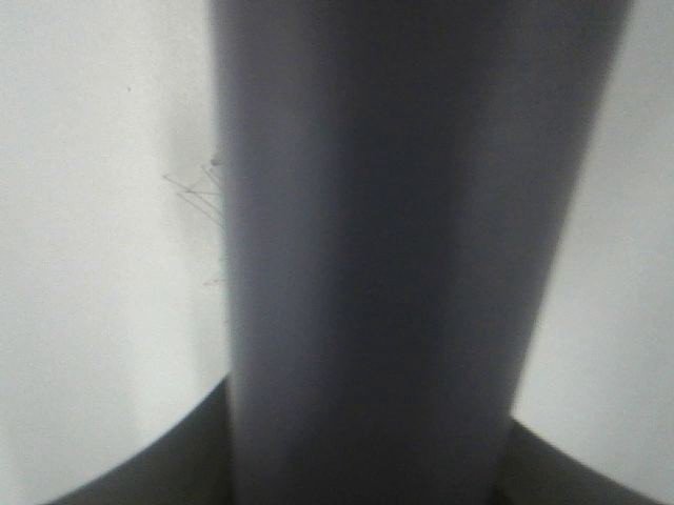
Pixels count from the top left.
1. At what distance from the camera does the point at (573, 339) appear in millimeters? Reply in plain English.
Depth: 165 mm.
2. Which lies at a shorter distance from the camera: the point at (72, 349) or the point at (182, 157)? Reply in plain English.
It looks like the point at (182, 157) is nearer.
3. Give me the range from the camera to the point at (103, 284). I need it in millimeters. Reply in plain English.
160 mm, roughly.
4. What's the range from the camera to the point at (164, 427) in millimeters? Reply in plain English.
Around 185 mm.
5. What's the 3D distance the point at (72, 349) to the point at (115, 243) in millimeters? Reply in plain English.
Best guess: 44 mm.
